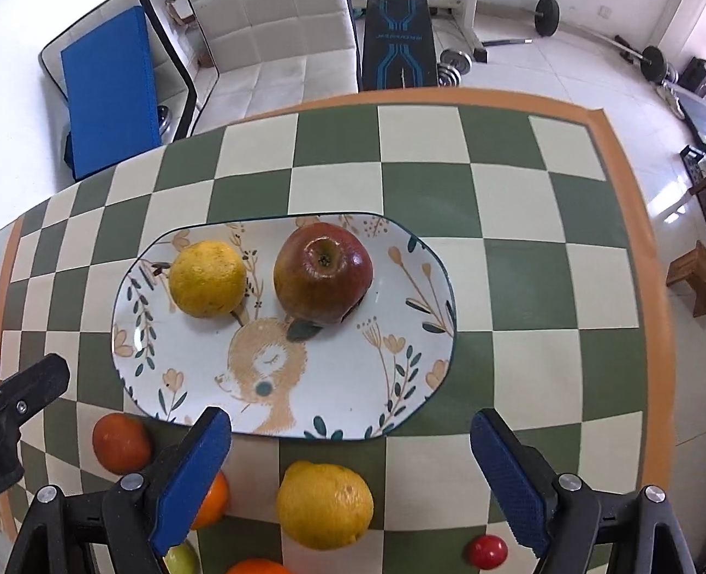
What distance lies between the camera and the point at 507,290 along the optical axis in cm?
23.9

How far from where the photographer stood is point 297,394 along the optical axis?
223 mm

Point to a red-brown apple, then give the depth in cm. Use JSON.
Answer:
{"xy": [323, 272], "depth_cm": 19.1}

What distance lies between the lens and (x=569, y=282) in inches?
9.25

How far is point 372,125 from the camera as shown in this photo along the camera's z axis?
0.960 feet

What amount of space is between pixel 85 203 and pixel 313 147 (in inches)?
11.82

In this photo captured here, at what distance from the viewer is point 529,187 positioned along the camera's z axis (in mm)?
261

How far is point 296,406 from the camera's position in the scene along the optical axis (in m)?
0.217

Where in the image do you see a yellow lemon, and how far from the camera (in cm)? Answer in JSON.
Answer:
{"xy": [325, 506], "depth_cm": 16.1}

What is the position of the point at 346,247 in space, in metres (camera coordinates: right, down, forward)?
(-0.004, -0.023, 0.197)

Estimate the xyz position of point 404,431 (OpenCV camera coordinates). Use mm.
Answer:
(36, 100, 218)

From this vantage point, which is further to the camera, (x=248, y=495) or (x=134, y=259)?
(x=134, y=259)

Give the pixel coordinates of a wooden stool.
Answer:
(701, 277)

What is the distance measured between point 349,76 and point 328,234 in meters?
0.706

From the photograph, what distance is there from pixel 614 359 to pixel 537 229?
0.129 metres

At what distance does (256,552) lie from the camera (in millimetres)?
198

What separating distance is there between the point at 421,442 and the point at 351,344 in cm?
8.5

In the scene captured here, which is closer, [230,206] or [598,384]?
[598,384]

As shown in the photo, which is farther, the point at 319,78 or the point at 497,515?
the point at 319,78

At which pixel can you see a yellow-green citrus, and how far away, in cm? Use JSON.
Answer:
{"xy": [208, 278], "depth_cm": 20.5}

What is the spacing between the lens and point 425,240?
0.256 m

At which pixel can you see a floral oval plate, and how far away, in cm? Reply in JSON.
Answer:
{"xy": [352, 386], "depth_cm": 22.2}

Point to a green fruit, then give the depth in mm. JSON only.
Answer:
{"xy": [181, 566], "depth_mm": 167}
